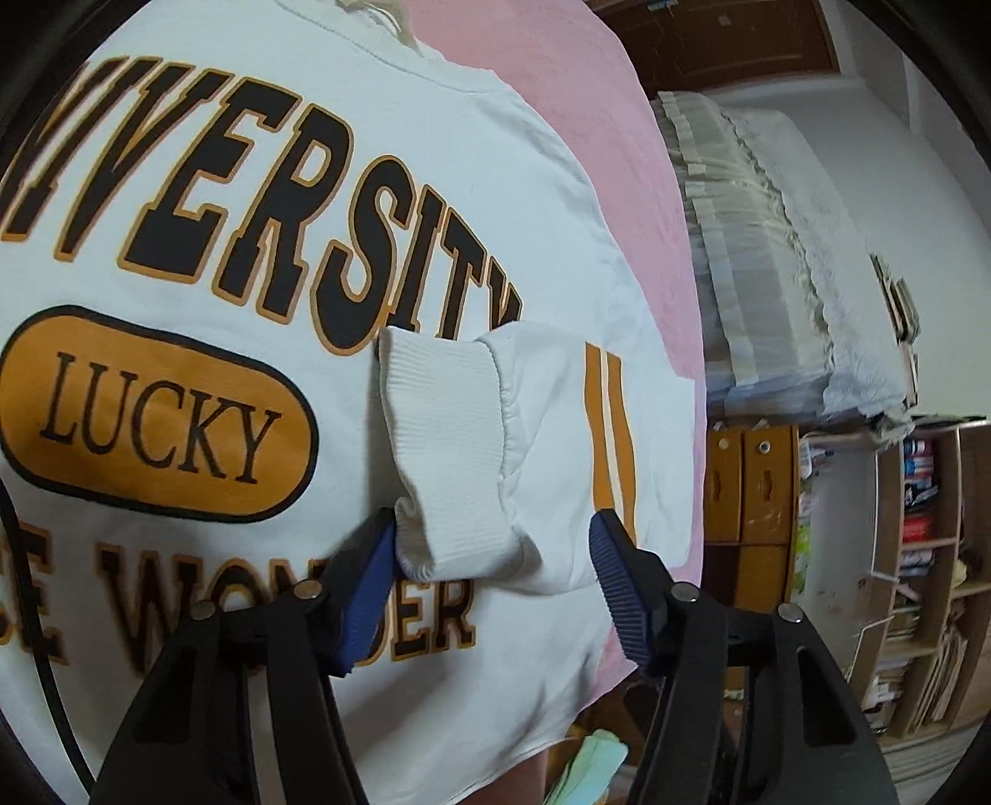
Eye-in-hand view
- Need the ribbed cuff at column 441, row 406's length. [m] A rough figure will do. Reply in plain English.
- The object referred to as the ribbed cuff at column 441, row 406 is roughly 0.08 meters long.
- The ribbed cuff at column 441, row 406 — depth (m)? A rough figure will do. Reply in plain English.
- From the viewpoint of this photo, the ribbed cuff at column 441, row 406 is 0.13 meters away.
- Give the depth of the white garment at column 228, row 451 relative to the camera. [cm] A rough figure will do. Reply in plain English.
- The white garment at column 228, row 451 lies at roughly 8 centimeters from the camera.
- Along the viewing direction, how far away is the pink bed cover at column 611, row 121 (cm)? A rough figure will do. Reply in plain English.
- The estimated depth of the pink bed cover at column 611, row 121 from the camera is 35 centimeters.
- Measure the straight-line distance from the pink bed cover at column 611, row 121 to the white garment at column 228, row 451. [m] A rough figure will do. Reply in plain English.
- From the pink bed cover at column 611, row 121 to the white garment at column 228, row 451 it is 0.51 meters.
